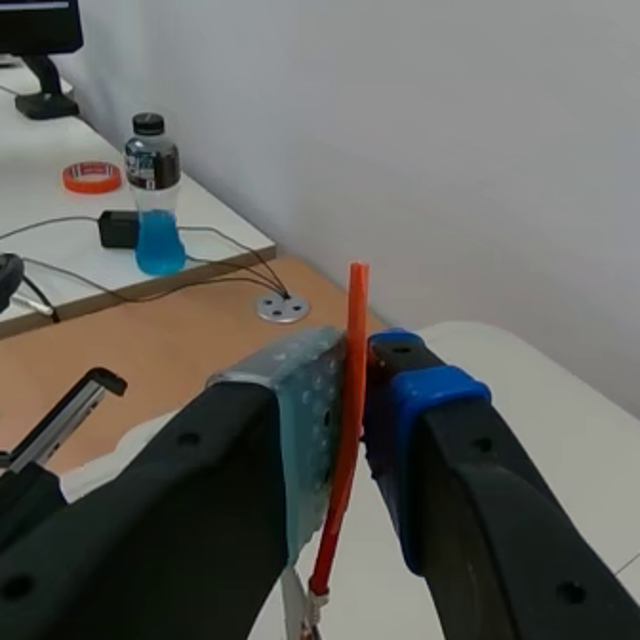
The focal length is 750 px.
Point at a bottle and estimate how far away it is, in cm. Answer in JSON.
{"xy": [155, 164], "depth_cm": 96.8}
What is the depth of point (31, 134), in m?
1.390
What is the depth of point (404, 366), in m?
0.113
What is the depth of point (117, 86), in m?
1.442
